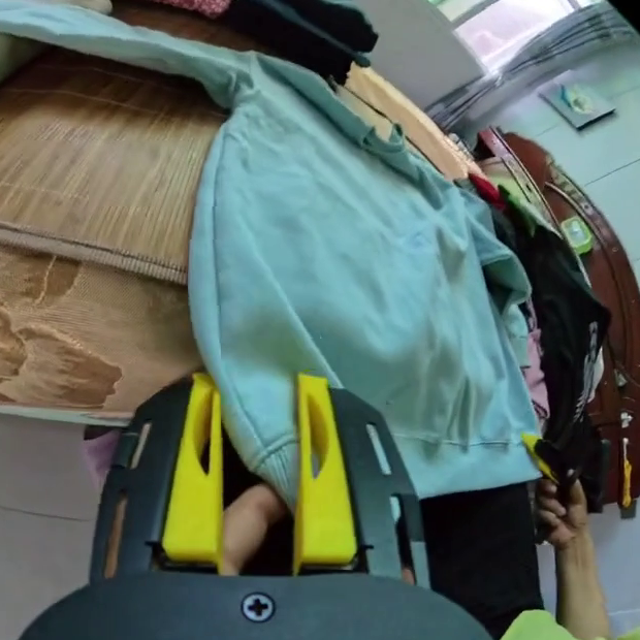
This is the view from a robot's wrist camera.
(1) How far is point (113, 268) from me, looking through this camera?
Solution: about 17.1 cm
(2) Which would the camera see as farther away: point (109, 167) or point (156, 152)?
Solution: point (156, 152)
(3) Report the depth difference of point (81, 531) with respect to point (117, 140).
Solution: about 23.1 cm
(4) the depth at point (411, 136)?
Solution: about 103.1 cm
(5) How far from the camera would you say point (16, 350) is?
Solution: about 14.3 cm
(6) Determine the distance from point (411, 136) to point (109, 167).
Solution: about 115.6 cm
